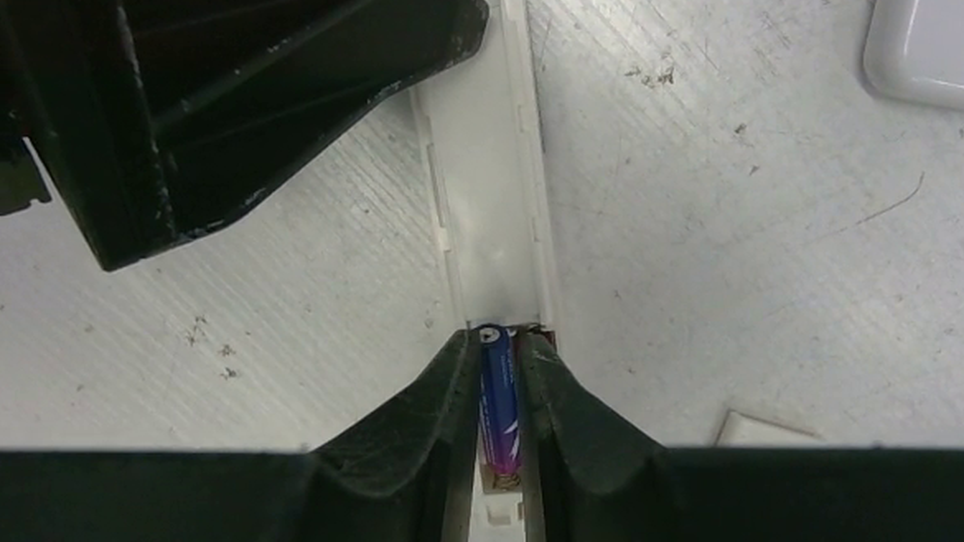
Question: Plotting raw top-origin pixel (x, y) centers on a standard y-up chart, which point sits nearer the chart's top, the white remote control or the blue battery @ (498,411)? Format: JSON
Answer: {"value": "the blue battery"}

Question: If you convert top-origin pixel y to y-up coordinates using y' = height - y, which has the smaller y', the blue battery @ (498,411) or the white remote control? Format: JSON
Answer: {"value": "the blue battery"}

